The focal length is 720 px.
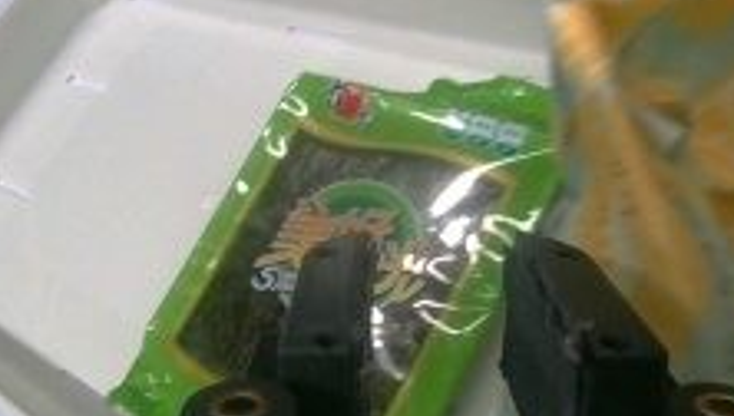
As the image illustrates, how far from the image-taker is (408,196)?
9.12 inches

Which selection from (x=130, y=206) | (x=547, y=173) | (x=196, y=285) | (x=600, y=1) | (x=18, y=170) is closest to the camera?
(x=600, y=1)

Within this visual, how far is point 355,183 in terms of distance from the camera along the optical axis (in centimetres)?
24.1

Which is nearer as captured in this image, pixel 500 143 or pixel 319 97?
pixel 500 143

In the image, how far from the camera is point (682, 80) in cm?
16.2

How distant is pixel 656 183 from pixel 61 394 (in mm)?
244

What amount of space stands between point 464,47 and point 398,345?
12.8 cm

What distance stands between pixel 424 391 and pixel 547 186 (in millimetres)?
70

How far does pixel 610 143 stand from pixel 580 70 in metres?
0.012

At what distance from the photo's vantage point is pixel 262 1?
0.335 m

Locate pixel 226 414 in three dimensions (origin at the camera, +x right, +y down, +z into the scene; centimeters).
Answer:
(-1.4, 2.1, 7.0)

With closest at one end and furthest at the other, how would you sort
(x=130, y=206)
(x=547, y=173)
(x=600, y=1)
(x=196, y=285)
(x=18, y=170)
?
(x=600, y=1) < (x=547, y=173) < (x=196, y=285) < (x=130, y=206) < (x=18, y=170)

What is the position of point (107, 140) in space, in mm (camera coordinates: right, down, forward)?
(-122, -31, 341)

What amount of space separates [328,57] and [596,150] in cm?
21.6

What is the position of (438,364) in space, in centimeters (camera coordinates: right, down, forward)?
(2.0, 4.5, 20.3)

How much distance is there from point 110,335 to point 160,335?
50 mm

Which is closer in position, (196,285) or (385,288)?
(385,288)

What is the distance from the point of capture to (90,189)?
12.91 inches

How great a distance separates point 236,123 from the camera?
31.3 centimetres

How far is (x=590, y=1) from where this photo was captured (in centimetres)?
11.1

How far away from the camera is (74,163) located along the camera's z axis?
342mm

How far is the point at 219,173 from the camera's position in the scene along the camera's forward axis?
302 mm

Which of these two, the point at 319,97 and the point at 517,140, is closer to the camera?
the point at 517,140
